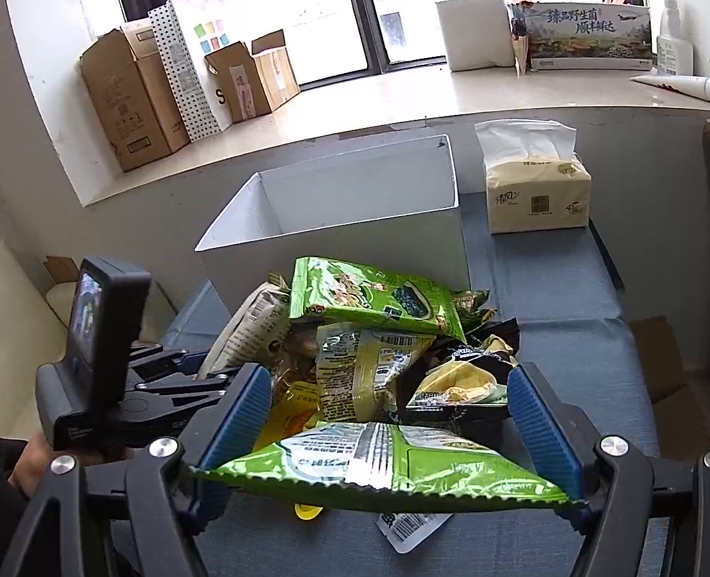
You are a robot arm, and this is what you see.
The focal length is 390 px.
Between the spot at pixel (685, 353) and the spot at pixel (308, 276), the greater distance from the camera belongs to the spot at pixel (685, 353).
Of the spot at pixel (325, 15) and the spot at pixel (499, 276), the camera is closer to the spot at pixel (499, 276).
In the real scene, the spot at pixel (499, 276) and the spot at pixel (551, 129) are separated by 8in, point to point.
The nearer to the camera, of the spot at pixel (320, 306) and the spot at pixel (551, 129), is the spot at pixel (320, 306).
